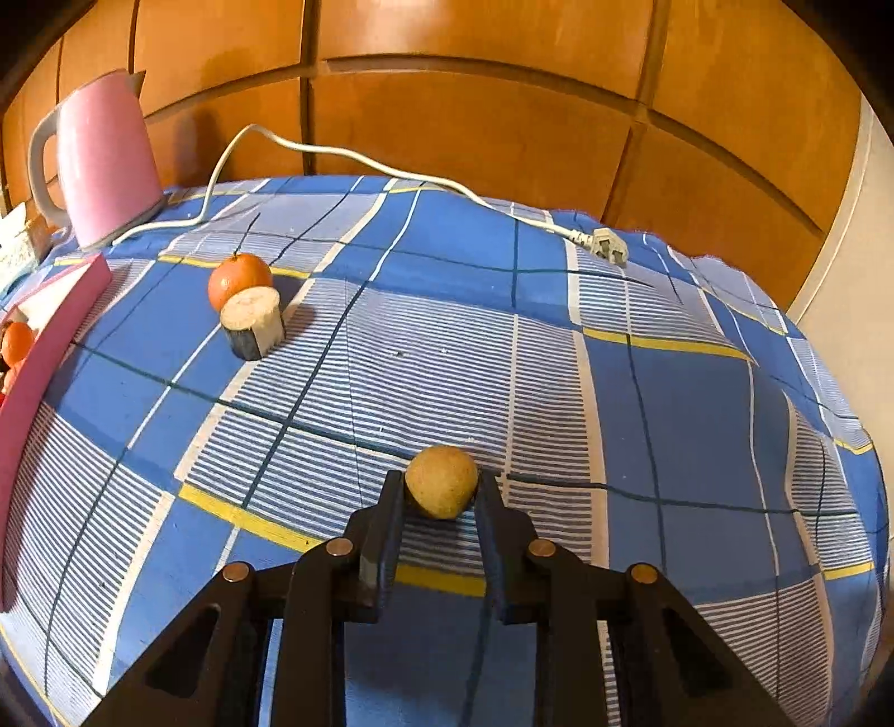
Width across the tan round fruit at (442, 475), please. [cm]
2.3 cm.
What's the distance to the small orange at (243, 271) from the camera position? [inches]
6.2 in.
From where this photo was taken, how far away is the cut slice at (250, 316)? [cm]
14.3 cm.
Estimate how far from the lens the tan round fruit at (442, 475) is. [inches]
4.3 in.
